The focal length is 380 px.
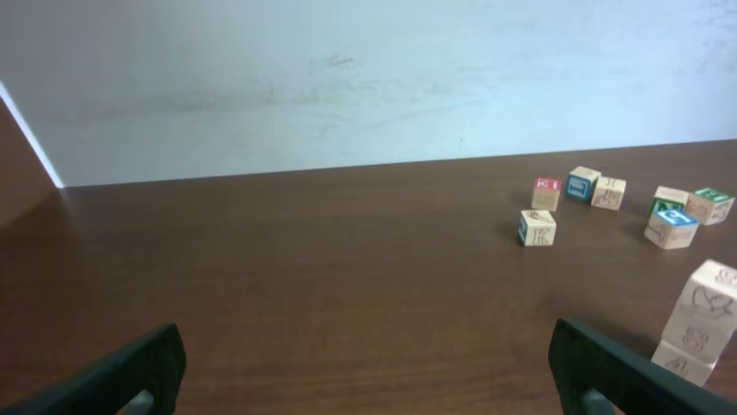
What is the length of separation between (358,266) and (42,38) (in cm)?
56.7

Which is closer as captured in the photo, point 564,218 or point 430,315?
point 430,315

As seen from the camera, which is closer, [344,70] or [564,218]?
[564,218]

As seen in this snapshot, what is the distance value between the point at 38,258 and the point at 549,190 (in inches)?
25.81

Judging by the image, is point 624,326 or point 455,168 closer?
point 624,326

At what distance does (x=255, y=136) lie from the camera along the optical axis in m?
0.608

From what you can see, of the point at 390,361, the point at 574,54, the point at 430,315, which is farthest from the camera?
the point at 574,54

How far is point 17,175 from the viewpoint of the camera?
587 millimetres

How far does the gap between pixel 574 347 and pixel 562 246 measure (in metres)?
0.373

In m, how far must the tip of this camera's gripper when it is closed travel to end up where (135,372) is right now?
0.051

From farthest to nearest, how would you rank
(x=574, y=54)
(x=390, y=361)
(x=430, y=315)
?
(x=574, y=54) → (x=430, y=315) → (x=390, y=361)

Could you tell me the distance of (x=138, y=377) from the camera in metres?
0.076

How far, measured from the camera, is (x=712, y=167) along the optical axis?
21.22 inches

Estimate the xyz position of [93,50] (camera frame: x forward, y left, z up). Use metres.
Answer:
(0.541, 0.403, 0.232)

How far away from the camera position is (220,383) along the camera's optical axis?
30.2 cm

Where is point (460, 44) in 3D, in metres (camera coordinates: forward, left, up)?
(0.537, -0.130, 0.237)

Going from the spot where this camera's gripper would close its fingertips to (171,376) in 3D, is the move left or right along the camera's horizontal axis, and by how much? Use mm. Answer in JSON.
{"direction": "left", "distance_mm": 46}

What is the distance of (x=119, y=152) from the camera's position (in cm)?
62.2

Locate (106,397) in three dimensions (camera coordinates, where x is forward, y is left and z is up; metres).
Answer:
(0.067, 0.048, -0.034)

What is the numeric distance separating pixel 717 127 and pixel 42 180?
1.124m

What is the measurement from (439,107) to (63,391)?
0.579m

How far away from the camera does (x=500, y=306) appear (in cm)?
34.9

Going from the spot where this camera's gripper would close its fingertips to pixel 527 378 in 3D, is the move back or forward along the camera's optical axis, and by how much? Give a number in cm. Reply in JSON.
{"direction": "forward", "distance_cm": 19.0}

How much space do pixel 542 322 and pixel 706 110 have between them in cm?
52.5

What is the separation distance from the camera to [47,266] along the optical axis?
17.96 inches

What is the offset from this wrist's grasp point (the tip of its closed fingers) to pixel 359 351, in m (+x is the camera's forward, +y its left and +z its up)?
(0.224, 0.007, -0.088)

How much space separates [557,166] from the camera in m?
0.580
